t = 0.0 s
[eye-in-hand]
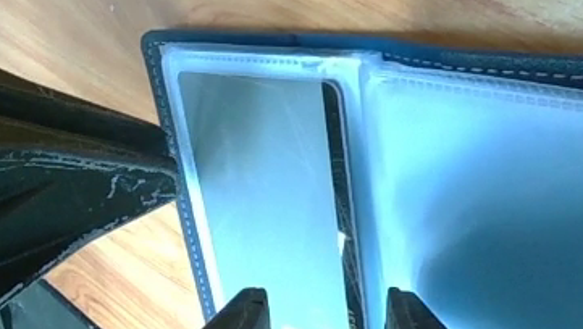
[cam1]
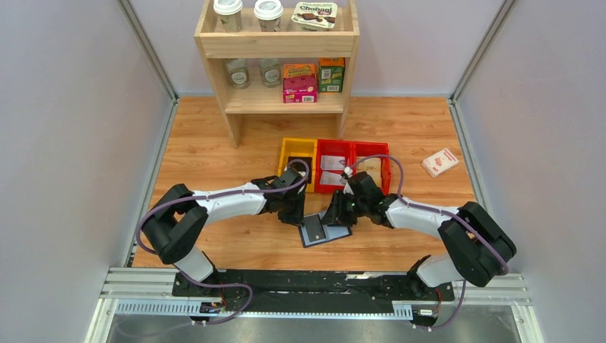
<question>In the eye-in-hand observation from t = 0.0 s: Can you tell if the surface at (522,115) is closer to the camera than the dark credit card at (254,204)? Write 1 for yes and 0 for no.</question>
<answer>1</answer>
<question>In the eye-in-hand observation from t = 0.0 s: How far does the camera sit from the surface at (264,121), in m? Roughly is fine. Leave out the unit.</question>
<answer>0.16</answer>
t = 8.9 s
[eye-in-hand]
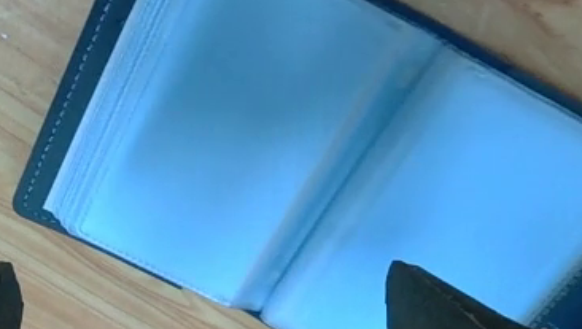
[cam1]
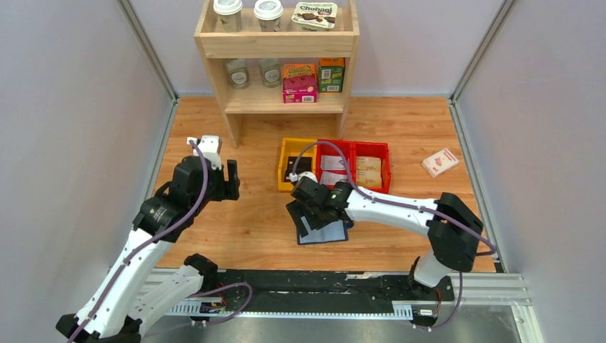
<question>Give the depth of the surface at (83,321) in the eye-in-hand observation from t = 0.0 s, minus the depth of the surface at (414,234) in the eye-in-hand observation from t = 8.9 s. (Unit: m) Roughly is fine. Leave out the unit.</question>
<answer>0.14</answer>
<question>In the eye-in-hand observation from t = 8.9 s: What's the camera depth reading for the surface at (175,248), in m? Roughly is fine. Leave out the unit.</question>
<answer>0.19</answer>
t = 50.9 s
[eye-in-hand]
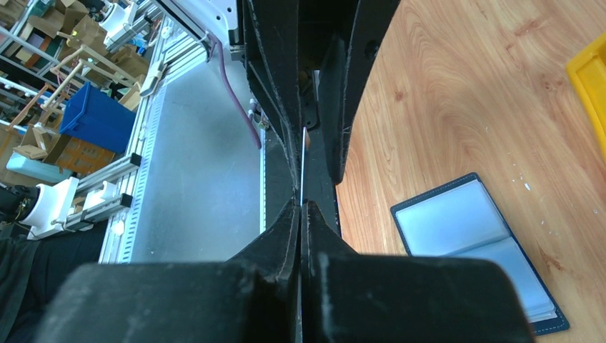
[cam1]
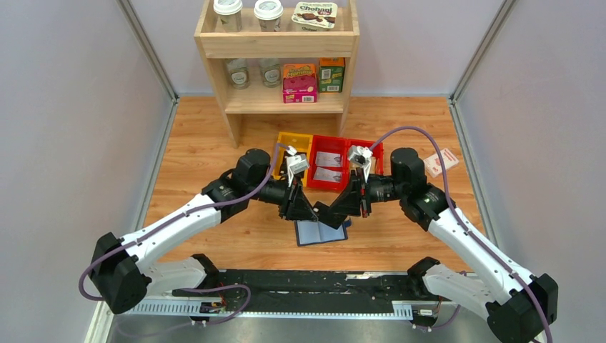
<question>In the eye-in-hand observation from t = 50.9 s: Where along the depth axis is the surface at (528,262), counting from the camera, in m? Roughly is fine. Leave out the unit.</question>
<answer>0.28</answer>
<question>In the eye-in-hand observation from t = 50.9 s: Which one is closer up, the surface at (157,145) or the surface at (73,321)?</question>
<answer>surface at (73,321)</answer>
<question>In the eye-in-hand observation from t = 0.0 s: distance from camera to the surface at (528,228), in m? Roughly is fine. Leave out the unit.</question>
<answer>0.12</answer>
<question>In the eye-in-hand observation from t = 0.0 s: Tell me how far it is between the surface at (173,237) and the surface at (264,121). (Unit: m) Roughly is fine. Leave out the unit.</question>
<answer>0.09</answer>
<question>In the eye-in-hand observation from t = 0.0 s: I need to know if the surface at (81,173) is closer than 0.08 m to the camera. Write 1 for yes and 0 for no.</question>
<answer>0</answer>
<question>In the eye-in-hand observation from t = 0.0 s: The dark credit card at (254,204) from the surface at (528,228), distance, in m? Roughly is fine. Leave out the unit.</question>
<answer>0.08</answer>
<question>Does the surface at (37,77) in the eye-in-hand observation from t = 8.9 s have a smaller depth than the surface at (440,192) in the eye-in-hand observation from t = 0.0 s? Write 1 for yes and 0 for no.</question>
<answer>0</answer>
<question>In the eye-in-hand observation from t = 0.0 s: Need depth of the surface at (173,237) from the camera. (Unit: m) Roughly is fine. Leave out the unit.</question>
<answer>0.24</answer>
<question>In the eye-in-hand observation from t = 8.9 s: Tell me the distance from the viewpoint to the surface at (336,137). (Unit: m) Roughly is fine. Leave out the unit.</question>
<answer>0.18</answer>
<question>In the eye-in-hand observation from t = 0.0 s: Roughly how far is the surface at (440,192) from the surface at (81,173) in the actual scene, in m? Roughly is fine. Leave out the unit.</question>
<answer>0.09</answer>
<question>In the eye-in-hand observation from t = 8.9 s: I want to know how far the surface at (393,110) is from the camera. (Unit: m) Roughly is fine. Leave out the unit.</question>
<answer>0.18</answer>
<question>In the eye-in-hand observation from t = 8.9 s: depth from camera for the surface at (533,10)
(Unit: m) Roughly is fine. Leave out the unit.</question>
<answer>0.18</answer>
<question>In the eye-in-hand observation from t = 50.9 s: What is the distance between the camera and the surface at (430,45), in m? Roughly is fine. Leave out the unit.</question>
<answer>0.44</answer>
